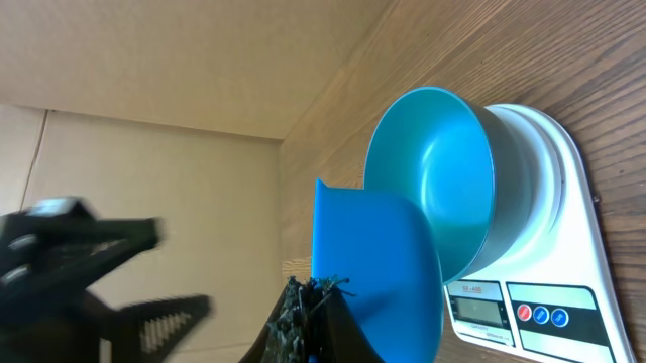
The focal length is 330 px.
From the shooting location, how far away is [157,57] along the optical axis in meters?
0.61

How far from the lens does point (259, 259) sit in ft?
3.23

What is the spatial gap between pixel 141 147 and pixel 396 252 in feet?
2.99

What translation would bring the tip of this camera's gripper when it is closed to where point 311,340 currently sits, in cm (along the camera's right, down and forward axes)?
(-0.2, -0.1, -2.7)

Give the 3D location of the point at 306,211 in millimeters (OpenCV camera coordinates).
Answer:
(-34, 77, 802)

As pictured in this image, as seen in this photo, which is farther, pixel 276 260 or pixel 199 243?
pixel 276 260

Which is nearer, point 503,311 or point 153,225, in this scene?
point 153,225

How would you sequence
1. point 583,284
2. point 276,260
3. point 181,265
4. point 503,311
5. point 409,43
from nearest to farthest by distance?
point 583,284 → point 503,311 → point 409,43 → point 181,265 → point 276,260

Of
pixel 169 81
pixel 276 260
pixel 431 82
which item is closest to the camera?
pixel 431 82

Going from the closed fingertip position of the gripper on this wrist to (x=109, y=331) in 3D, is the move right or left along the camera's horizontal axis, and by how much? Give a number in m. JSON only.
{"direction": "left", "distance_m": 0.153}

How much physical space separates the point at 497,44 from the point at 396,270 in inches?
12.35

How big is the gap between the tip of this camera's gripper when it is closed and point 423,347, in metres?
0.04

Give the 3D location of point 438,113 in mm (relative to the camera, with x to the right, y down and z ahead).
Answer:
(109, -61, 302)

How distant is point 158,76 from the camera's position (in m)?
0.66

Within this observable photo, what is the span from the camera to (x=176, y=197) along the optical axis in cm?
89.3

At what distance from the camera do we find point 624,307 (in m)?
0.22

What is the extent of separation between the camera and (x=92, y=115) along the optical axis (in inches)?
31.79

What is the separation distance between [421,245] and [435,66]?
35.3 cm

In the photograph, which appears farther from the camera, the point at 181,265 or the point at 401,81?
the point at 181,265

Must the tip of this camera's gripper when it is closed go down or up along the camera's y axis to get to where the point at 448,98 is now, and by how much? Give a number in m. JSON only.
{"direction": "up", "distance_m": 0.100}

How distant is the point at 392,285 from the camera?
10.4 centimetres

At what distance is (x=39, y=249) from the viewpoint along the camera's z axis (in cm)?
17.5

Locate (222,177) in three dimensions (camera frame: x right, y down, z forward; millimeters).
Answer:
(-288, -6, 964)

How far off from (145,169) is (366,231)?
0.89m

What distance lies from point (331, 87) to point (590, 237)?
55.4 centimetres

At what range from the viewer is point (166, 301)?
0.25 meters

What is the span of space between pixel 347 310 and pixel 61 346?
0.21 metres
